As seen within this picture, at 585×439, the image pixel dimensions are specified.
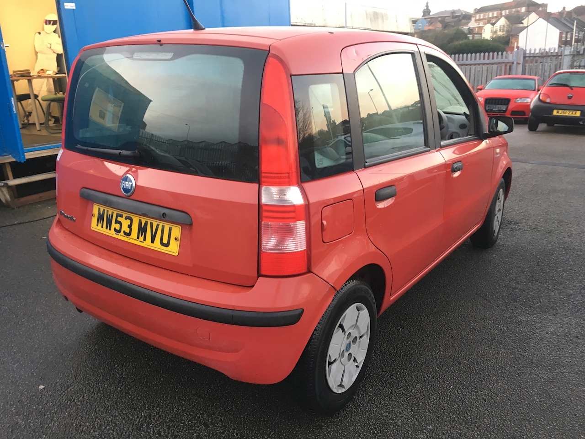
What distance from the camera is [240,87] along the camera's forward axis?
188 cm

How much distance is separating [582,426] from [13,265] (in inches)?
160

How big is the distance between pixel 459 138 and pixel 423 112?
60 cm

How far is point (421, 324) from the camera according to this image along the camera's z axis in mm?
3100

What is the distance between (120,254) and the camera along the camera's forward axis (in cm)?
220

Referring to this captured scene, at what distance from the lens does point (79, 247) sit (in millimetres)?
2336

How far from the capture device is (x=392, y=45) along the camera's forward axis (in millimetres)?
2582

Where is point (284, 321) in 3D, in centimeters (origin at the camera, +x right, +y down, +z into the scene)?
(-3, 39, 186)

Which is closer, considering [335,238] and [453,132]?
[335,238]

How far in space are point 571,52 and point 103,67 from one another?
21.1 meters

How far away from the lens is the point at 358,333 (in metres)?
2.34

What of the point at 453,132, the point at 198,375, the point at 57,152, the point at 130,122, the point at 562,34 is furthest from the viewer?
the point at 562,34

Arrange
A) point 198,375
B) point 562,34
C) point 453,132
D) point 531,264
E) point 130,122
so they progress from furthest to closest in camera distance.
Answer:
1. point 562,34
2. point 531,264
3. point 453,132
4. point 198,375
5. point 130,122

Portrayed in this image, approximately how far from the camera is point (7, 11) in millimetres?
8570

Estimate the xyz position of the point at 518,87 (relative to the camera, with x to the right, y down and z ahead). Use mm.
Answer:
(6467, -3781, 13898)

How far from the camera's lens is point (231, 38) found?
198cm

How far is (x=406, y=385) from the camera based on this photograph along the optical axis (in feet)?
8.19

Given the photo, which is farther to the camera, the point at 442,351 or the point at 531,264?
the point at 531,264

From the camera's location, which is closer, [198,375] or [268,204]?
[268,204]

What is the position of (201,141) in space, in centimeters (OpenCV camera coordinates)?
(-37, -31, 195)

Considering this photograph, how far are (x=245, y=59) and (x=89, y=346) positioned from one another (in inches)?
75.5

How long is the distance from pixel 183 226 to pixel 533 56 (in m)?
21.5

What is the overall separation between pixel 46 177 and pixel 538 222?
565 centimetres
